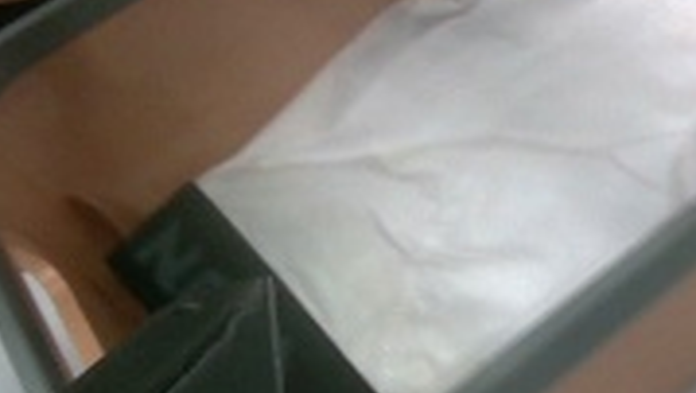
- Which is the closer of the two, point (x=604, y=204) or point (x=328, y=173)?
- That would be point (x=604, y=204).
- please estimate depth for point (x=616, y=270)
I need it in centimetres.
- 14.9 centimeters.
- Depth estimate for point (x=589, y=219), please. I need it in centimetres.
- It's 25.1 centimeters away.
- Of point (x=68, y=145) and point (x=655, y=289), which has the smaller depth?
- It's point (x=655, y=289).
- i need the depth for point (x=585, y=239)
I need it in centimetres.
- It's 24.8 centimeters away.
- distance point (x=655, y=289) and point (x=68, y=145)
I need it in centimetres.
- Estimated: 20.0 centimeters.
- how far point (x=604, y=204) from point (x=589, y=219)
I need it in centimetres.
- Straight line: 0.7 centimeters.
